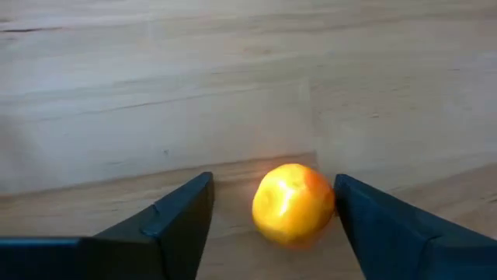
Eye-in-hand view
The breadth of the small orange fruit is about 2.8cm.
